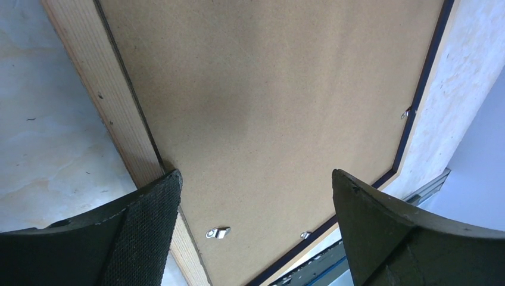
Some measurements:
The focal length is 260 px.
Do I correct left or right to get aligned with the small metal clip at x=216, y=232?

Left.

Fingertips: closer than 0.1 metres to the backing board at x=272, y=81?

Yep.

